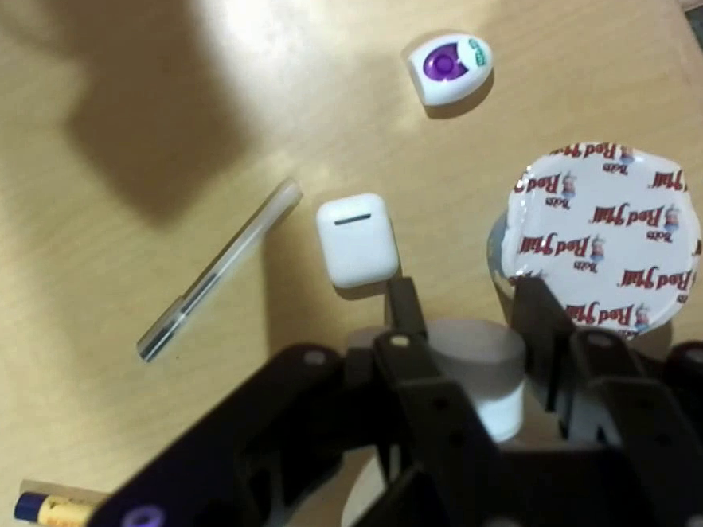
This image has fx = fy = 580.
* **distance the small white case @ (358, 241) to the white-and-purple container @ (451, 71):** 11.5cm
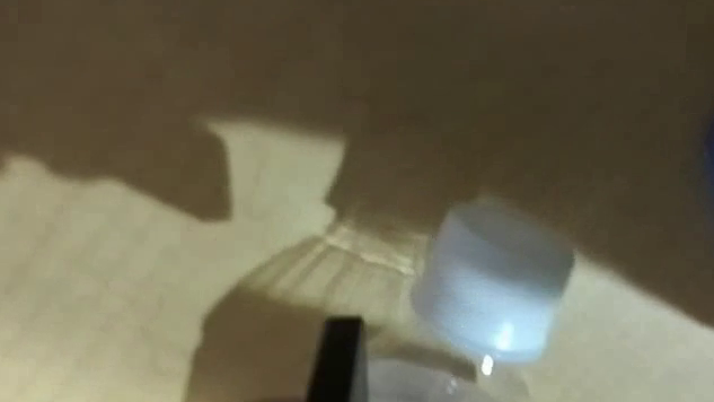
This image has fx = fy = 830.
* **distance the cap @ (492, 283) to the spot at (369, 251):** 5.2cm
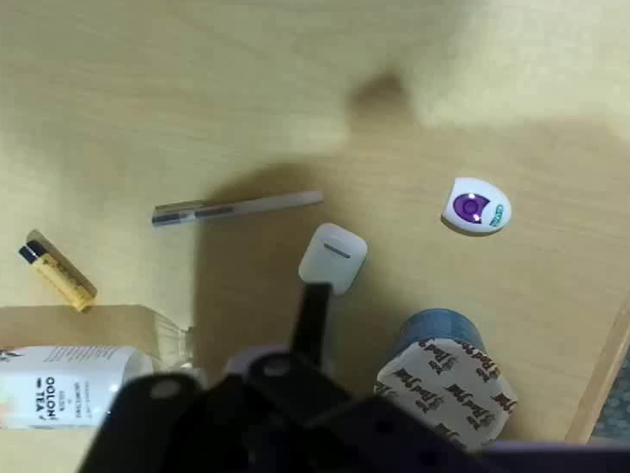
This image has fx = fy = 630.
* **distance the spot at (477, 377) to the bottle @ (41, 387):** 31.6cm
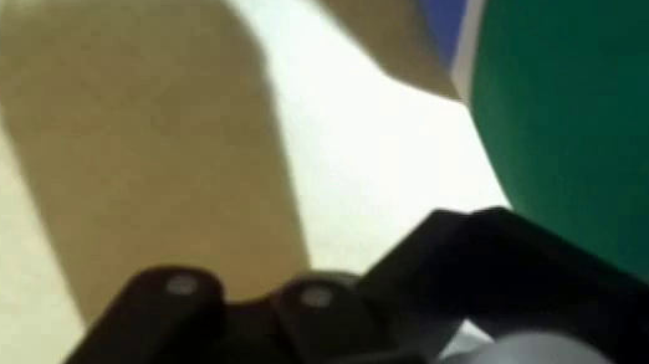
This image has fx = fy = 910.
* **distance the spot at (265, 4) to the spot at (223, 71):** 2.3cm
